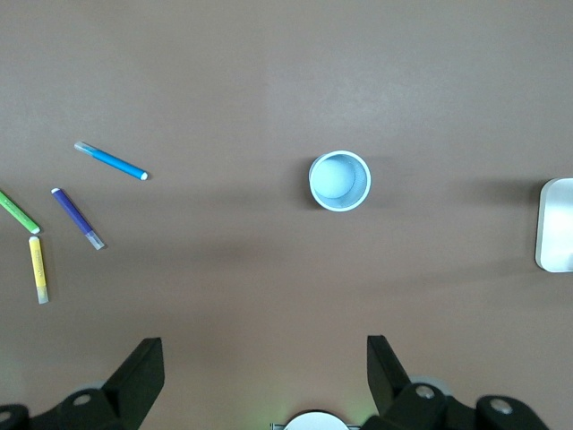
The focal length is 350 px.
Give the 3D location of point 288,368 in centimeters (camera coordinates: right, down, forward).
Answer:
(0.0, 30.4, 68.9)

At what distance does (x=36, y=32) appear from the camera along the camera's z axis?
0.57 meters

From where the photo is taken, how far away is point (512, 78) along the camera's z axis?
56.3 cm

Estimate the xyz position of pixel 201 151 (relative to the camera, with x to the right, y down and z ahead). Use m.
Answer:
(-0.151, -0.113, 0.604)

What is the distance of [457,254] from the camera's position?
62.9 centimetres

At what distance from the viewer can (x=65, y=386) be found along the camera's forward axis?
71.4 centimetres

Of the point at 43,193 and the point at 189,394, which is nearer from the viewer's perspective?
the point at 43,193

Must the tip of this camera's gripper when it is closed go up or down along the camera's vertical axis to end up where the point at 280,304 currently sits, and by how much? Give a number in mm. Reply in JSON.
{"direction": "down", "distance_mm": 107}

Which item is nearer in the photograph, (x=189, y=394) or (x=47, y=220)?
(x=47, y=220)

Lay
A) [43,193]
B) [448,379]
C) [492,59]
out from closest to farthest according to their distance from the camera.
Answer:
[492,59] → [43,193] → [448,379]

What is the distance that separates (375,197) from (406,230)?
0.277ft

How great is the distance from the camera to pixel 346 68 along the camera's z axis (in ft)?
1.86

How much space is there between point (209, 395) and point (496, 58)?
2.673 ft

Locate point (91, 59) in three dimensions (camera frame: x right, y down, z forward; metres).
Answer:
(-0.331, -0.264, 0.577)

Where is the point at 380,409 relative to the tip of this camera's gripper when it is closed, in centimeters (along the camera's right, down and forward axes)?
(4.5, 1.1, -3.8)

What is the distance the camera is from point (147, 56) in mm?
573

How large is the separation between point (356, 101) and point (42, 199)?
1.937 feet

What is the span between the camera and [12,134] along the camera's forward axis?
0.61 meters

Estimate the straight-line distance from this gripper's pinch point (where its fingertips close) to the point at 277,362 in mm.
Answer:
571

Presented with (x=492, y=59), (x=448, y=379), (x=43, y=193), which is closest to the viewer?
(x=492, y=59)

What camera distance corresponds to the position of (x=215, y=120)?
0.59 metres

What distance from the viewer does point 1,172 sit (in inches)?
24.47

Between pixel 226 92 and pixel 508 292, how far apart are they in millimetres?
626

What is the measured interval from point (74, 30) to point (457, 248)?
2.484ft

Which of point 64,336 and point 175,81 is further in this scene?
point 64,336

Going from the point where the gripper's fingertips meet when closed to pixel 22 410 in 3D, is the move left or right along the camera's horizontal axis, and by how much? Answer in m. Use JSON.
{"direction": "left", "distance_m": 0.065}

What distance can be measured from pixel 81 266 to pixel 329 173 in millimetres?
500
